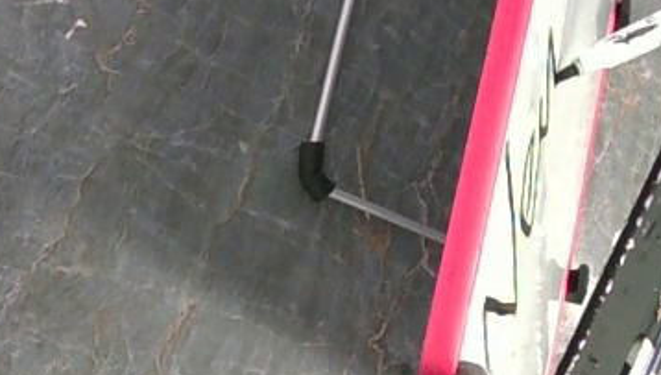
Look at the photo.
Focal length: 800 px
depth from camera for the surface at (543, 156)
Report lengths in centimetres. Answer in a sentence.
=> In this image, the depth of the surface at (543, 156) is roughly 20.3 cm.
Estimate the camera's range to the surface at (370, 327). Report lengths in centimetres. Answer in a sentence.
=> The camera sees the surface at (370, 327) at a depth of 36.3 cm.
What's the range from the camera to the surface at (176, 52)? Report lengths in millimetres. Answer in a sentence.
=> The range from the camera to the surface at (176, 52) is 331 mm.
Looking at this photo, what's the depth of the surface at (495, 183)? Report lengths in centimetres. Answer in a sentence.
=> The range from the camera to the surface at (495, 183) is 14.2 cm.
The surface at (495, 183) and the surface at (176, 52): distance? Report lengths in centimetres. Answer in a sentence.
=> The estimated distance from the surface at (176, 52) to the surface at (495, 183) is 21.5 cm.
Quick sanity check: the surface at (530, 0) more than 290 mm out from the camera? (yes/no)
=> no
